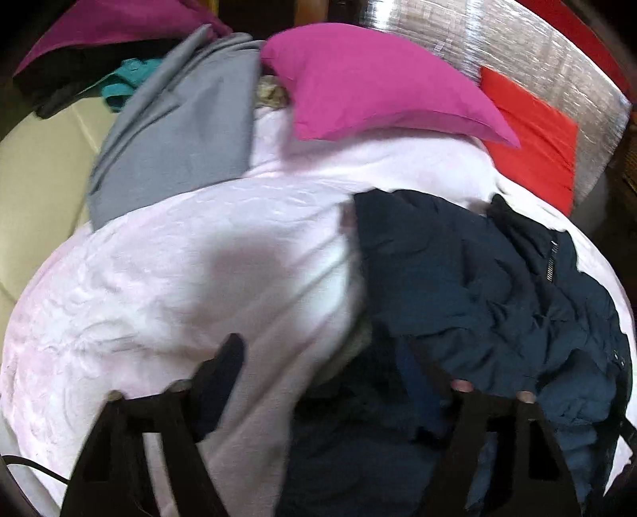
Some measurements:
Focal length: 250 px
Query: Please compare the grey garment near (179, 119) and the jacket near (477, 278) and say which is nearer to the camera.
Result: the jacket
